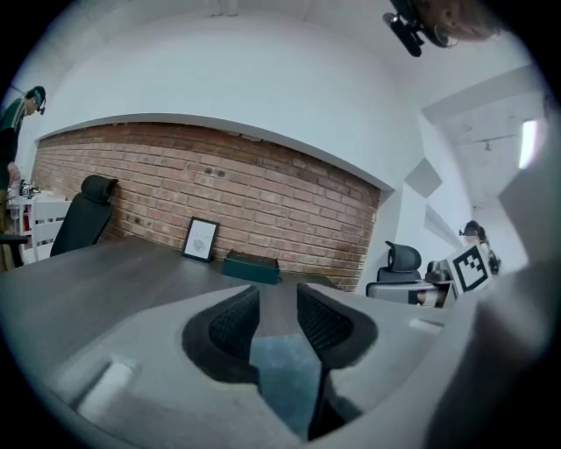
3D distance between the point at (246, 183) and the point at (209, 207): 22.7cm
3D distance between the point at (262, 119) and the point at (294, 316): 80.1cm
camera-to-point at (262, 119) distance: 52.5cm
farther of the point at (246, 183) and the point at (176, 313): the point at (246, 183)
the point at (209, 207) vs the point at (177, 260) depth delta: 13.2cm
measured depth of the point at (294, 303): 44.1cm
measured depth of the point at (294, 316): 37.1cm
